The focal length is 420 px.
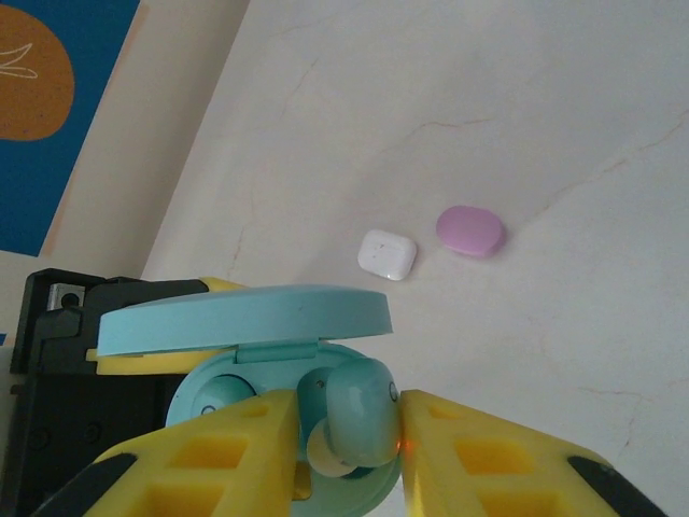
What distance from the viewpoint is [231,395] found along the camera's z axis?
0.096 metres

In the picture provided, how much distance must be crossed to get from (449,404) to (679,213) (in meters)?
0.330

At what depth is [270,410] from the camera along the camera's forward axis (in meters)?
0.079

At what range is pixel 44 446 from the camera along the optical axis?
12.9 cm

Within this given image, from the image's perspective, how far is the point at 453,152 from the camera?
0.425 meters

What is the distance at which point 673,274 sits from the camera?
0.305m

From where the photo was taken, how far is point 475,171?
40.7cm

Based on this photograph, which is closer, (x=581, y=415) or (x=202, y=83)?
(x=581, y=415)

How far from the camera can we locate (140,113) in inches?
26.44

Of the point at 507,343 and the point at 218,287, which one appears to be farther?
the point at 507,343

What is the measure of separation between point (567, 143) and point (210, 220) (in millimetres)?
467

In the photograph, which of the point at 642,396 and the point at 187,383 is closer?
the point at 187,383

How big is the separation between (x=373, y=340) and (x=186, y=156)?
52.1cm

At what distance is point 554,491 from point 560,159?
1.209ft

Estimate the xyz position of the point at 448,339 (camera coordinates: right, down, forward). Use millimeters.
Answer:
(97, 74, 386)

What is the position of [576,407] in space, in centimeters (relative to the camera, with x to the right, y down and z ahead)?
(17.8, 11.3, 31.9)

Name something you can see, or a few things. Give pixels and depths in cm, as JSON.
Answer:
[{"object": "pale table", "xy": [559, 129], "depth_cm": 37.2}, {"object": "white case", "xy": [387, 253], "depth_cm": 41.8}, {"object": "pink oval case", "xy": [470, 231], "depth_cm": 37.0}]

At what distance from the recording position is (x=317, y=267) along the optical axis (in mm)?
489
